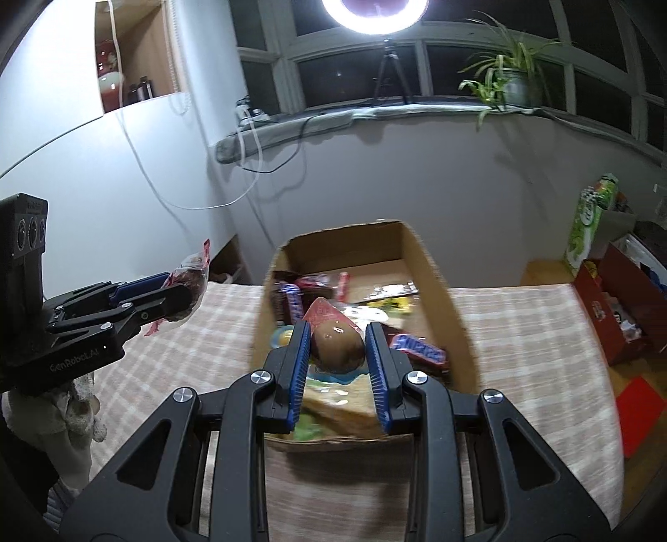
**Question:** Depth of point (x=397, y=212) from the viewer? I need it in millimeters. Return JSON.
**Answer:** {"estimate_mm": 651}

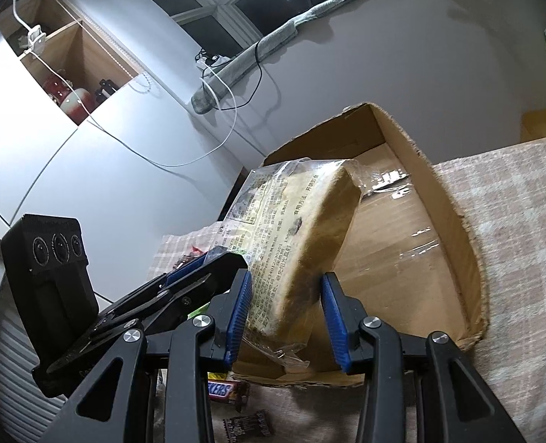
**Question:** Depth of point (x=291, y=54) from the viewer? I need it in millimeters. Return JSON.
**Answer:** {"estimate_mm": 460}

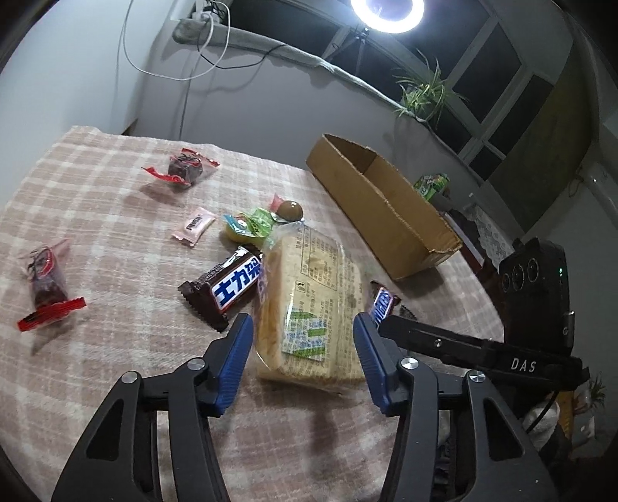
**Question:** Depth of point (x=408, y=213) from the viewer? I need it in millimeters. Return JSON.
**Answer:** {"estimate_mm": 405}

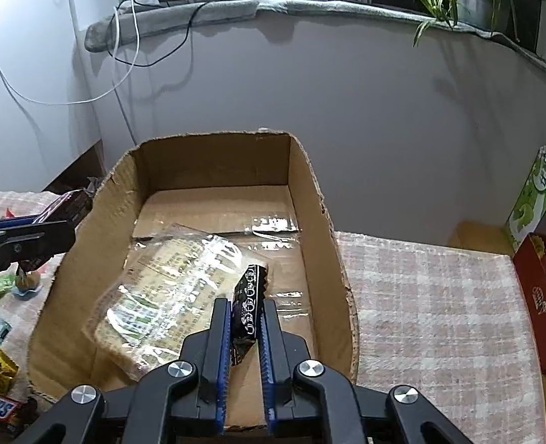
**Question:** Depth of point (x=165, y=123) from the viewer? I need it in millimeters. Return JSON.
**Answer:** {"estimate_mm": 670}

